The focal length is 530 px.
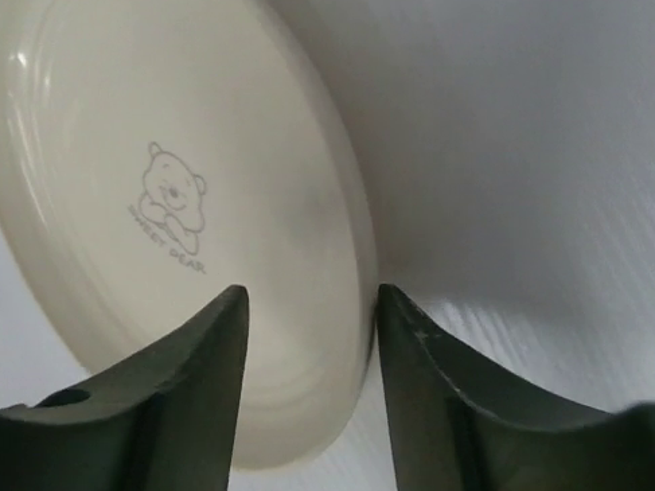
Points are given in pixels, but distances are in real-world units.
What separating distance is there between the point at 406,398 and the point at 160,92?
0.125 m

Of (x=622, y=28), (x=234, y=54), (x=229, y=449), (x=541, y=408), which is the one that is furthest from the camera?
(x=234, y=54)

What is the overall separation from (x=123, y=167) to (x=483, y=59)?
141 millimetres

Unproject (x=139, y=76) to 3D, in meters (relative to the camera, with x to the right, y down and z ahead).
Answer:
(-0.063, -0.057, 0.173)

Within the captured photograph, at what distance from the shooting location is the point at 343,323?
166mm

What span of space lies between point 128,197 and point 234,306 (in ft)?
0.334

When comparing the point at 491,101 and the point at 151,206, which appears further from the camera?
the point at 151,206

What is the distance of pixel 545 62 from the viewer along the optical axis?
0.357 ft

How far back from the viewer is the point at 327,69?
14.0cm

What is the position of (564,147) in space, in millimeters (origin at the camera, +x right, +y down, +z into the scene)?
(51, -21, 113)

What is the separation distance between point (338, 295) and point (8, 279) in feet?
0.867

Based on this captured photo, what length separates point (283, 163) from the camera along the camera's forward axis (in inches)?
6.09

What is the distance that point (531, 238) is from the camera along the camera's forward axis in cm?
12.5

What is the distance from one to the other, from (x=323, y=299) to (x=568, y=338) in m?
0.071

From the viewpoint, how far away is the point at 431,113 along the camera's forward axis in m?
0.127

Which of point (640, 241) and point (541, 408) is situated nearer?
point (541, 408)

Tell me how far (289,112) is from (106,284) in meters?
0.141

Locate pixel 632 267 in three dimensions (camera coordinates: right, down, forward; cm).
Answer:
(6.7, 0.5, 11.5)

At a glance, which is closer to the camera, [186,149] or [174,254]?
[186,149]

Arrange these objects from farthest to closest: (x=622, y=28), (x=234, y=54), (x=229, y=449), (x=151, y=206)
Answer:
(x=151, y=206), (x=234, y=54), (x=229, y=449), (x=622, y=28)

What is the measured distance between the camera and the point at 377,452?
0.187 meters

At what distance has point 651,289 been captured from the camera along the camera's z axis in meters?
0.114

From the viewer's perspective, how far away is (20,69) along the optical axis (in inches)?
8.01
